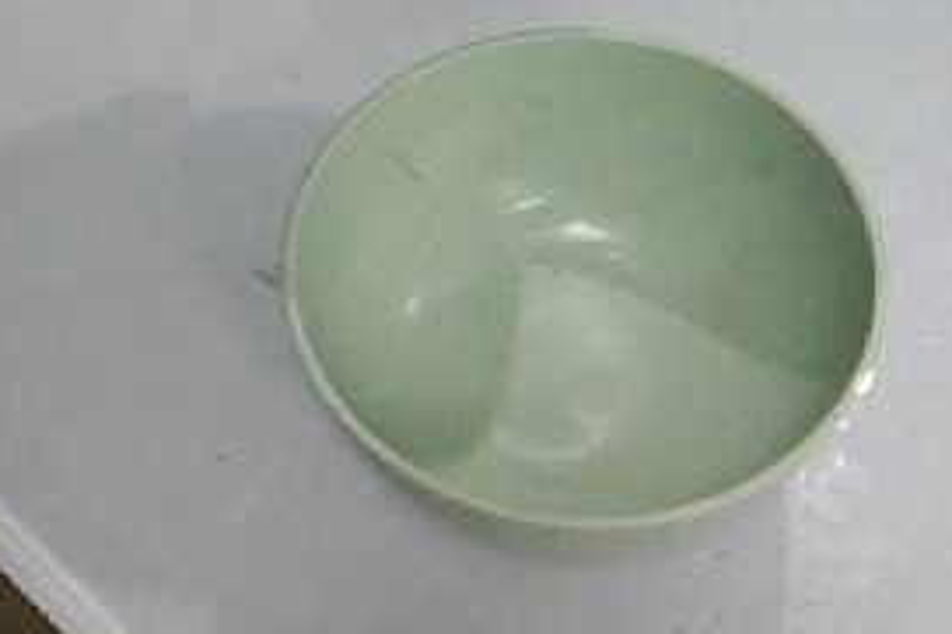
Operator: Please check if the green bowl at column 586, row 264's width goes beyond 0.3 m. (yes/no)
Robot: No
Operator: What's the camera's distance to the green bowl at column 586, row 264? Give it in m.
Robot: 0.426 m
